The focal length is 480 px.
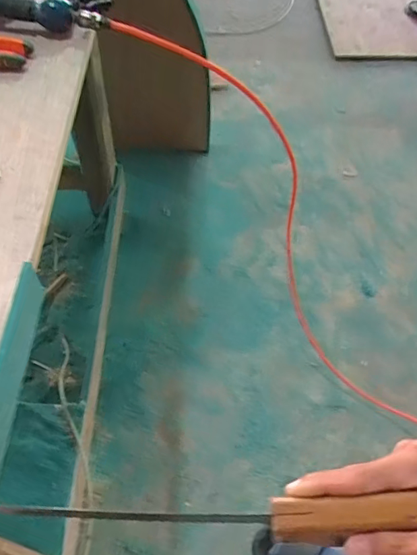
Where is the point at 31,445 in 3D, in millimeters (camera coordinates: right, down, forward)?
(-356, 339, 934)

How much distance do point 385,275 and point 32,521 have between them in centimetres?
116.6

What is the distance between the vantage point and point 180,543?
3.411ft

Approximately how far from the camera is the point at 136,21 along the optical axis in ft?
4.68

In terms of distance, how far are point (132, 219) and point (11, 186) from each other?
1123mm

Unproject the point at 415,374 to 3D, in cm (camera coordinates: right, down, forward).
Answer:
(54.4, 25.6, 129.4)

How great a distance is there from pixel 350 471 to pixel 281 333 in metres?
1.04

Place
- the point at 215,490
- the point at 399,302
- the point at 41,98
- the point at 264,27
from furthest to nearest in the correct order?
the point at 264,27 > the point at 399,302 > the point at 215,490 > the point at 41,98

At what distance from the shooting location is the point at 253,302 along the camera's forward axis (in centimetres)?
141.2

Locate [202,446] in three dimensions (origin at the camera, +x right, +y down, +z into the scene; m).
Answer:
(-0.016, 0.424, 1.191)

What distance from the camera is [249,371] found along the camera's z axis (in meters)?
1.29

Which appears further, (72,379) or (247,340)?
(247,340)

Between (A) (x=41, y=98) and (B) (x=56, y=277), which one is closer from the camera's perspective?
(A) (x=41, y=98)

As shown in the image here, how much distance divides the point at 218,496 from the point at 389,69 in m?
1.77

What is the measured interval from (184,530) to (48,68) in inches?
37.79

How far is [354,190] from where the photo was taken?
1655mm

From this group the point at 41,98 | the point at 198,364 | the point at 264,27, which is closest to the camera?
the point at 41,98

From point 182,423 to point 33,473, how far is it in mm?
406

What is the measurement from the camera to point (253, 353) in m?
1.32

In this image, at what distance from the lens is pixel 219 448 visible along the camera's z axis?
119.4 cm

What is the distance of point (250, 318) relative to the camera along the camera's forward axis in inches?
54.35

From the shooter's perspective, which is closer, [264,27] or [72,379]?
[72,379]

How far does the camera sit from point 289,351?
1323 mm
